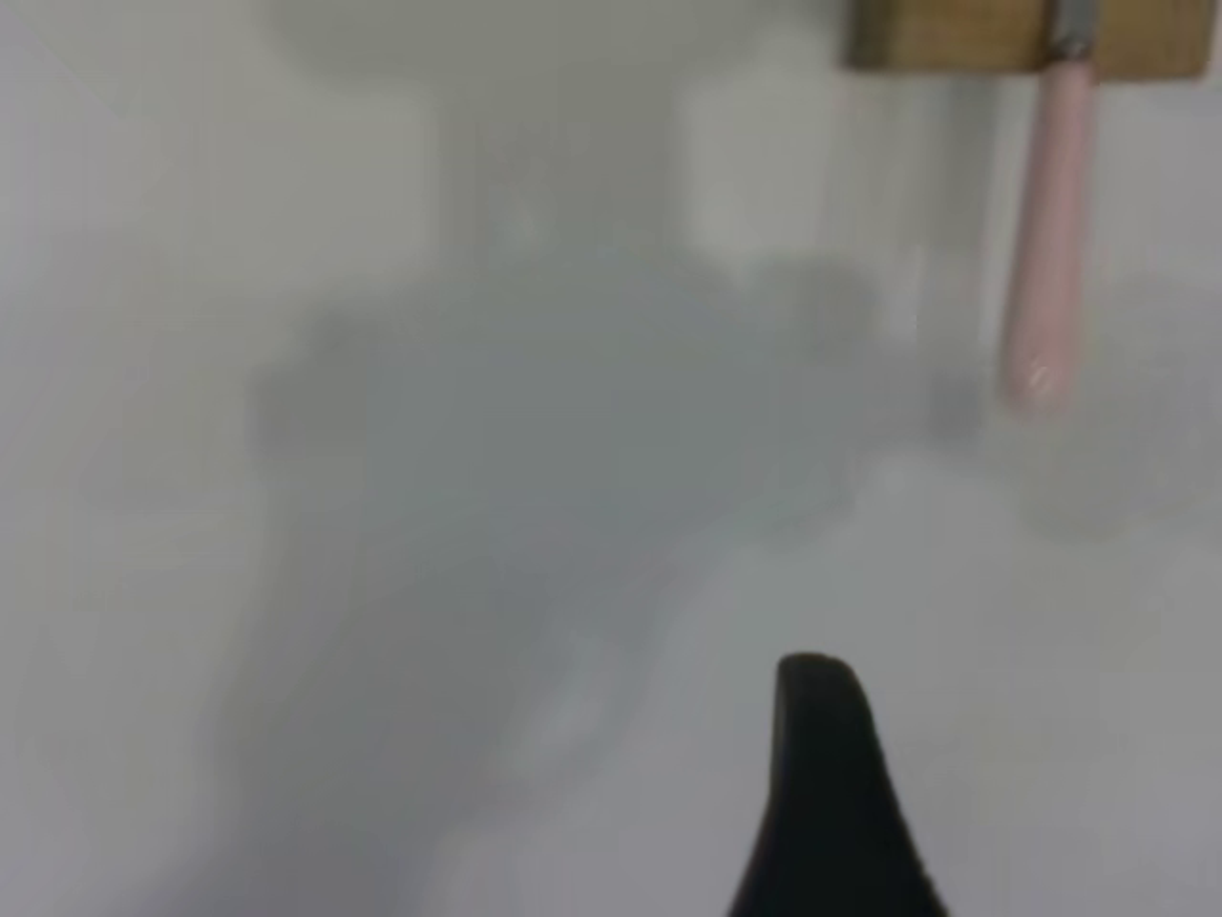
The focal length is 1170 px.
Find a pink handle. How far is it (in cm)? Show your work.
Position in the image: (1045, 297)
Edge pixels: (1019, 230), (1083, 238)
Size in pixels = sqrt((1083 - 1019)^2 + (238 - 230)^2) = 64 px
Real size: about 1.1 cm
Distance from the camera = focal length * real size / size in pixels = 1170 * 1.1 / 64 = 20.1 cm
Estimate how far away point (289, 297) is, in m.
0.25
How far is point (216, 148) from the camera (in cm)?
24.4
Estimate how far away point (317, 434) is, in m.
0.26
